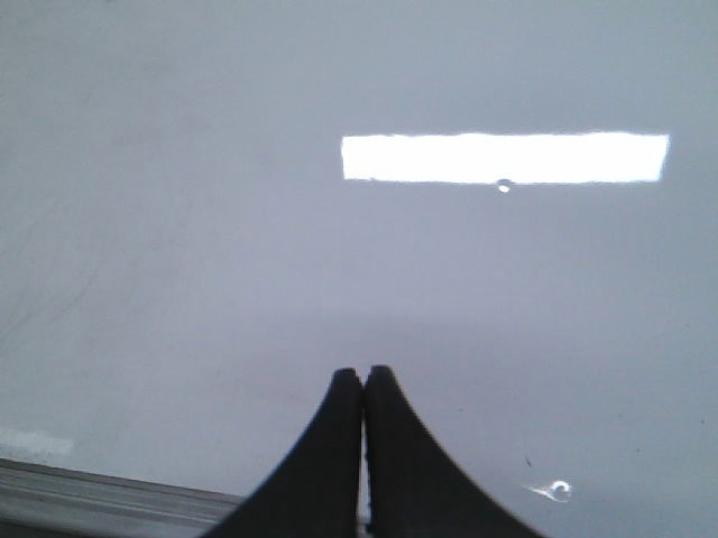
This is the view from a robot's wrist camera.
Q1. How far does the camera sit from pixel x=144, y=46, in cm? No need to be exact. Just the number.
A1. 26

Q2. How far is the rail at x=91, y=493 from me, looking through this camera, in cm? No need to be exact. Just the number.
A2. 20

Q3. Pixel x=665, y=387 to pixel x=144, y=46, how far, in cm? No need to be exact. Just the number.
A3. 26

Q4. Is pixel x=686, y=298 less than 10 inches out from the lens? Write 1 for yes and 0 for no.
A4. 1

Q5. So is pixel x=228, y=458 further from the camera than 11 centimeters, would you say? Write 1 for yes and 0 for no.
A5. 1

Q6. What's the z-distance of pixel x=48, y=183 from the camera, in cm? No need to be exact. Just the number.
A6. 24

